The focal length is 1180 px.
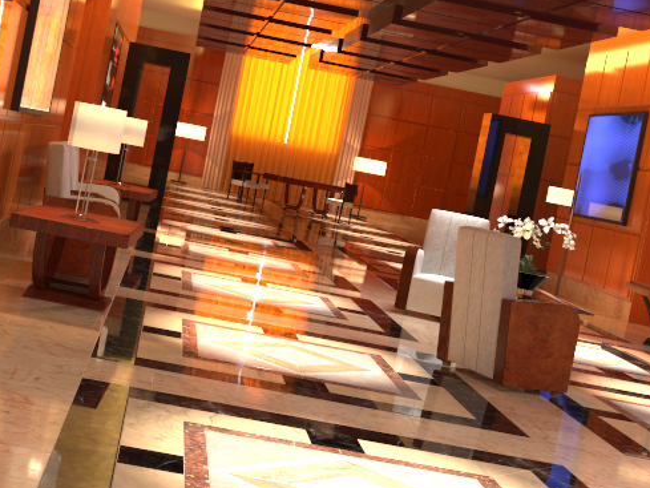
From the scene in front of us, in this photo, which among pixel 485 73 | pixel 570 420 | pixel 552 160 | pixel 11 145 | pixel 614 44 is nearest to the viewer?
pixel 570 420

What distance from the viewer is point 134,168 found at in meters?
30.0

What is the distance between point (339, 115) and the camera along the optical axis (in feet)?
99.5

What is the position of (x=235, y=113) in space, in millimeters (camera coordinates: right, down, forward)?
(-2286, -3348, 30072)

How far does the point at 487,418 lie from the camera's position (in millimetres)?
6521

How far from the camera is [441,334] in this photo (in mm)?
8026

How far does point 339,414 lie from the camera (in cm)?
581

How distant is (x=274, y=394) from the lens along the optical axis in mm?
5959

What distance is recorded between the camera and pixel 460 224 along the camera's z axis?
1095cm

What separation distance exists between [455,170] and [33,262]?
2438 centimetres

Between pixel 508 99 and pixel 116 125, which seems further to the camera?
pixel 508 99

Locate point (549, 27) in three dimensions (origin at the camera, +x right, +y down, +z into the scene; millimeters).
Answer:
(2661, -2578, 14108)

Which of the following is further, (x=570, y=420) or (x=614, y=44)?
(x=614, y=44)

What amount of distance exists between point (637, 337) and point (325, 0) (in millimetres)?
5822

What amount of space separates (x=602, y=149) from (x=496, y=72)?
43.4 feet

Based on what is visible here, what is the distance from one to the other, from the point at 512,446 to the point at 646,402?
2730 mm

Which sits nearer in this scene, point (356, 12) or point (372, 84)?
point (356, 12)

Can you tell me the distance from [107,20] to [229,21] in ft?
22.4

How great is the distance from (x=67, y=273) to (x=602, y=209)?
9246mm

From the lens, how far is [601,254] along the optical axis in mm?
15705

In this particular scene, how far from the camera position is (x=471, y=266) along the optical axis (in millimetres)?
7754

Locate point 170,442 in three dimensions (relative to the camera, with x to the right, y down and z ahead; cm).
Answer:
(-60, 77, 462)

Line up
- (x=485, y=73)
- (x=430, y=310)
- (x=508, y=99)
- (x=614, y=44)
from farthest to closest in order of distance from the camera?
(x=485, y=73)
(x=508, y=99)
(x=614, y=44)
(x=430, y=310)
